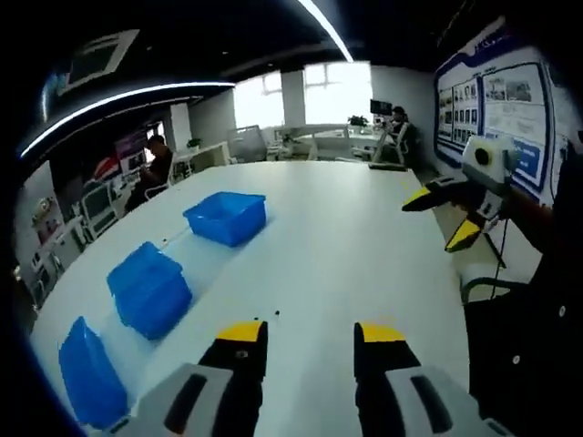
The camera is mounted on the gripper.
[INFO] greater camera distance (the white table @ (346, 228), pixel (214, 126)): Pixel (214, 126).
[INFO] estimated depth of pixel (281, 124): 427 cm.
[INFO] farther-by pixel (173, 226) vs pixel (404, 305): 23 cm.
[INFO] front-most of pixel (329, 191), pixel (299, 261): Pixel (299, 261).
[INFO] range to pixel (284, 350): 18 cm.
